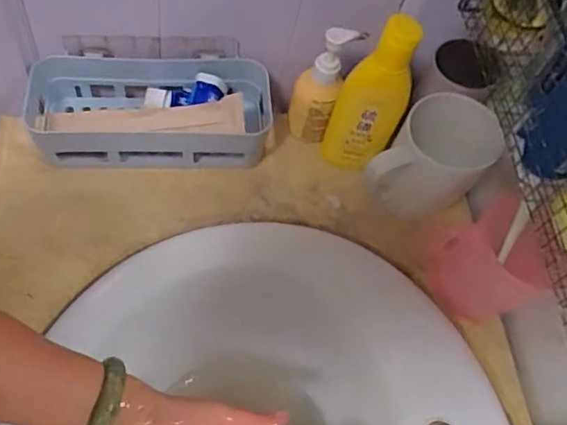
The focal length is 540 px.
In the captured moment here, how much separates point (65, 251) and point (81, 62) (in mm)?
197

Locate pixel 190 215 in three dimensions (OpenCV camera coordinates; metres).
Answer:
(-0.096, 0.003, 0.555)

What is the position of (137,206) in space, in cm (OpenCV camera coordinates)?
(-15.1, -0.6, 54.9)

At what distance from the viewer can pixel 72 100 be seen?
0.587 metres

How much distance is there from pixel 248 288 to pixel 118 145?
7.52 inches

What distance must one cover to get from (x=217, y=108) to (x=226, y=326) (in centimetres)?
22.2

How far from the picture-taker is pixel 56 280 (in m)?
0.504

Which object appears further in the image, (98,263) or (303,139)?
(303,139)

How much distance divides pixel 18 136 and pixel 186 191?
0.621 feet

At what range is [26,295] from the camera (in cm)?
49.0

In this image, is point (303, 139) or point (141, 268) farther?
point (303, 139)

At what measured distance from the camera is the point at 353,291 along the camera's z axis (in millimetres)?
529

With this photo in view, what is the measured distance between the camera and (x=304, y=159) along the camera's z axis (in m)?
0.609

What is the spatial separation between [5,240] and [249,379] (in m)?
0.290

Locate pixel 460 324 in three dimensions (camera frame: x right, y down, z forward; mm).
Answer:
(172, 110, 554)

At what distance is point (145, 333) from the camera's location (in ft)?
1.719

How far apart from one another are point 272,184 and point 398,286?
169 millimetres

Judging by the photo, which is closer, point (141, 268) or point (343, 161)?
point (141, 268)

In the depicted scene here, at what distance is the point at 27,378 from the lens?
331 millimetres

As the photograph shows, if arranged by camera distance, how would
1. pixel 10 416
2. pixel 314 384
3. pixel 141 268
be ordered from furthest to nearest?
1. pixel 314 384
2. pixel 141 268
3. pixel 10 416

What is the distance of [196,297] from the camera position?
52.6 centimetres

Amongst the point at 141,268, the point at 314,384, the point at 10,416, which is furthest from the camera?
the point at 314,384

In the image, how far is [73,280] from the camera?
1.660ft
